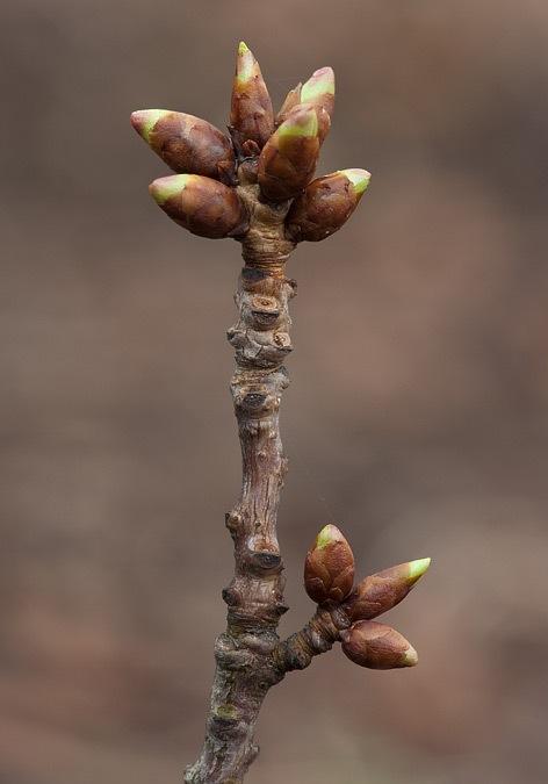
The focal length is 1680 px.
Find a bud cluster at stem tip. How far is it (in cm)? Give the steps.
Pixel: (254, 158)
Edge pixels: (136, 130), (368, 174)
Span in the image = sqrt((368 - 136)^2 + (174 - 130)^2) = 236 px
Physical span ≈ 1.9 cm
Depth = focal length * physical span / span in the image = 1680 * 1.9 / 236 = 13.5 cm
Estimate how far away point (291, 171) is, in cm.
13.1
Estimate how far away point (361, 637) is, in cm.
13.9
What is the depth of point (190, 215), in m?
0.13
